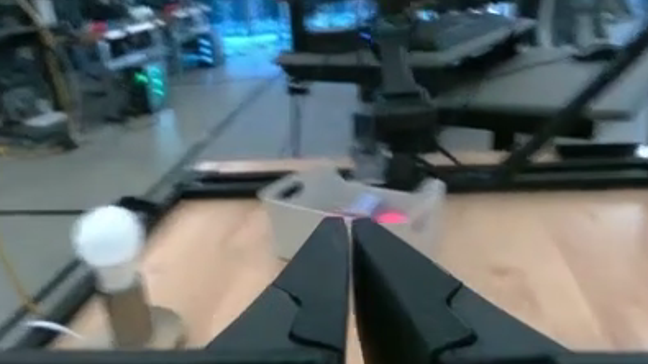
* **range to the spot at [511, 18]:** 144.9 centimeters
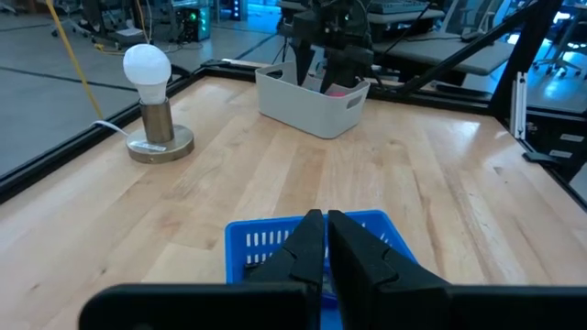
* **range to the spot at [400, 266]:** 6.5 centimeters
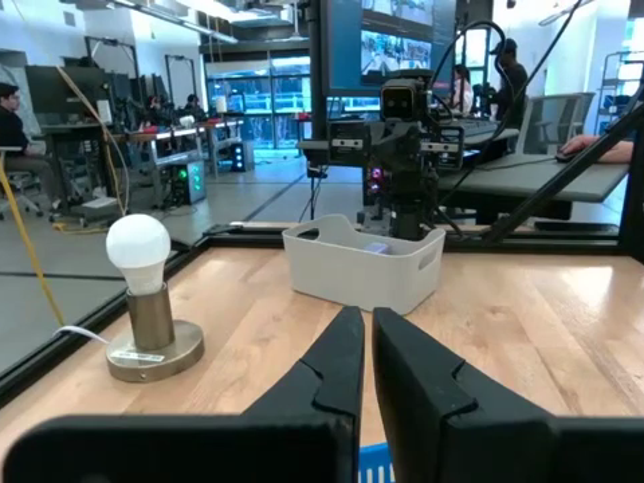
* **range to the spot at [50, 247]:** 380.9 centimeters
